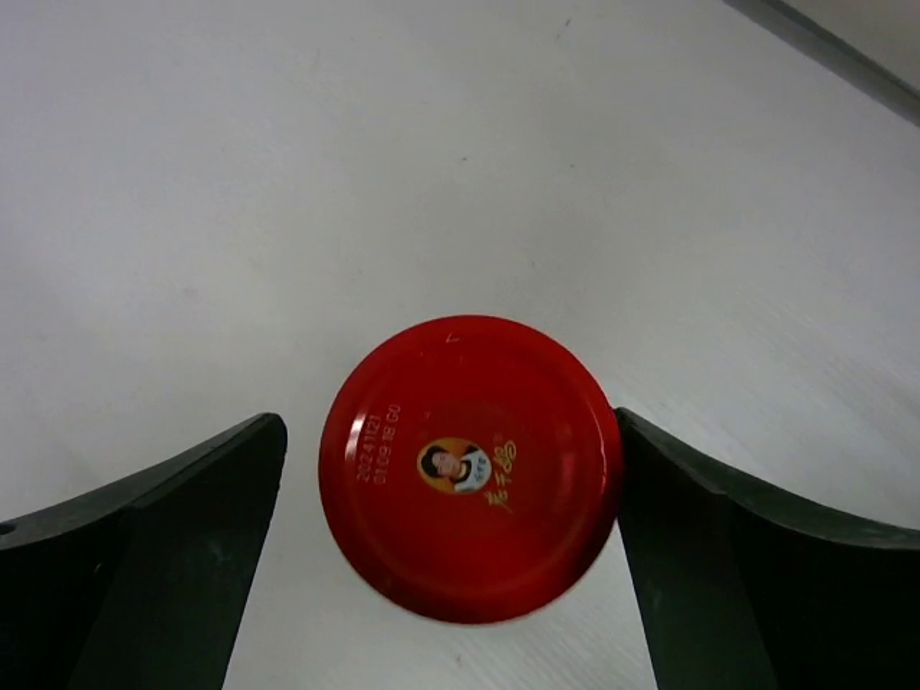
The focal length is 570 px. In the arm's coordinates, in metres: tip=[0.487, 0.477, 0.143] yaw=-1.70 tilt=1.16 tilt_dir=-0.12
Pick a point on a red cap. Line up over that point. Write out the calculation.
Red cap: at (472, 467)
Going straight down, the gripper lands at: (442, 422)
Offset right in the picture ≈ 0.008 m
Offset up in the picture ≈ -0.014 m
Picture right, in the arm's axes = (cos(yaw), sin(yaw)) = (cos(-1.70), sin(-1.70)) = (-0.129, -0.992)
Picture up, in the arm's axes = (-sin(yaw), cos(yaw)) = (0.992, -0.129)
Move = offset right × picture right + offset up × picture up = 0.008 × (-0.129, -0.992) + (-0.014) × (0.992, -0.129) = (-0.015, -0.006) m
New position = tip + move = (0.487, 0.477) + (-0.015, -0.006) = (0.472, 0.471) m
Distance to move = √((-0.015)² + (-0.006)²) = 0.016 m
Lined up already (within 0.02 m)? 0.016 < 0.02, so yes
